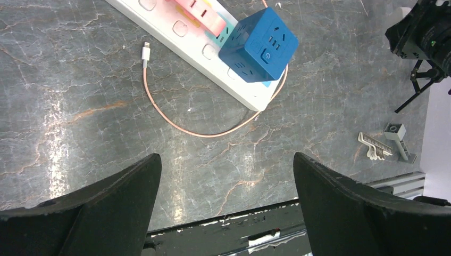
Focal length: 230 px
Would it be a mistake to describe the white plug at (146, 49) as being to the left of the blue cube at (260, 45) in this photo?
no
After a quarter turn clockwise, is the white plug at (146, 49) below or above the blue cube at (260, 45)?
above
